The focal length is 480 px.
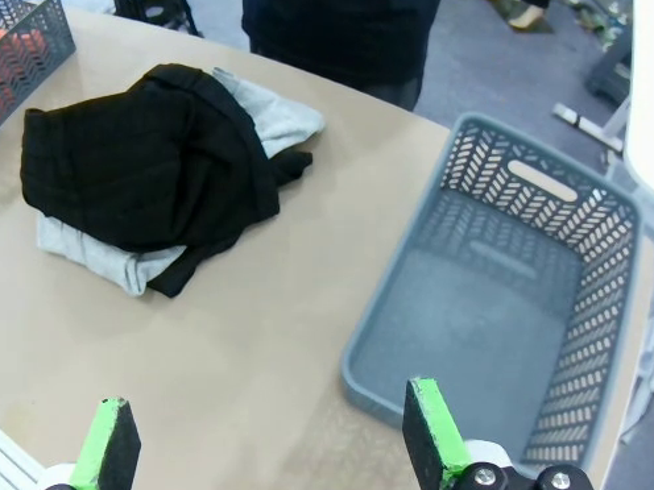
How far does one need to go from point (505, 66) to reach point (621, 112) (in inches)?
22.21

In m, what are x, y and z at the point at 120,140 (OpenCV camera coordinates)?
(-0.184, -0.097, 0.399)

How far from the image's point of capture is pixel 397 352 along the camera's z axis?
0.47m

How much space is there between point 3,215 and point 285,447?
46.2 centimetres

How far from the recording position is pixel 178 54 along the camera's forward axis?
661mm

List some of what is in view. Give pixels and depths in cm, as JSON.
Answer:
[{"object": "grey basket", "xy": [503, 294], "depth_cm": 51.0}]

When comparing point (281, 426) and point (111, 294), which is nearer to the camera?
point (281, 426)

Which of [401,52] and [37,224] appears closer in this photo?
[37,224]

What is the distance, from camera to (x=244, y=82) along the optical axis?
1.835 ft

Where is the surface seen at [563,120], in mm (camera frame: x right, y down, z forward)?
(1016, -542, 1846)

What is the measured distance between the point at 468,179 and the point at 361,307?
0.19 metres

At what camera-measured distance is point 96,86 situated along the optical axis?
24.80 inches

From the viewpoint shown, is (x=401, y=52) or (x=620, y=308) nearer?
(x=620, y=308)

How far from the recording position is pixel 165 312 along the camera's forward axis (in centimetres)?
48.4

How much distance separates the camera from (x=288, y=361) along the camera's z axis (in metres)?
0.47

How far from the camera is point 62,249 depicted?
0.48 metres

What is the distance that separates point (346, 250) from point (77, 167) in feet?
0.96

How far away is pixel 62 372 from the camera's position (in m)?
0.45
